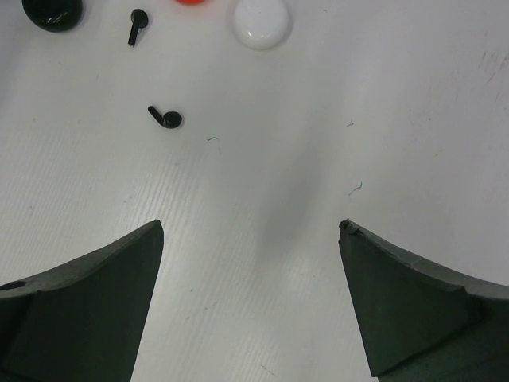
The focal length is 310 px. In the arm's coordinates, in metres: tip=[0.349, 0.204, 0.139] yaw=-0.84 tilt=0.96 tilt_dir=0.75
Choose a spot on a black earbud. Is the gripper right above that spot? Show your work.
Black earbud: at (172, 119)
Going straight down, the gripper lands at: (255, 220)
Gap right in the picture ≈ -0.074 m
Gap up in the picture ≈ 0.089 m
Picture right, in the arm's axes = (cos(yaw), sin(yaw)) = (cos(-0.84), sin(-0.84)) = (0.667, -0.745)
Picture up, in the arm's axes = (-sin(yaw), cos(yaw)) = (0.745, 0.667)
Move = gap right × picture right + gap up × picture up = -0.074 × (0.667, -0.745) + 0.089 × (0.745, 0.667) = (0.017, 0.114) m
Goal = tip + move = (0.349, 0.204) + (0.017, 0.114) = (0.366, 0.318) m
Distance to move = √(0.017² + 0.114²) = 0.115 m
Lined up (within 0.02 m)? 0.115 ≥ 0.02, so no
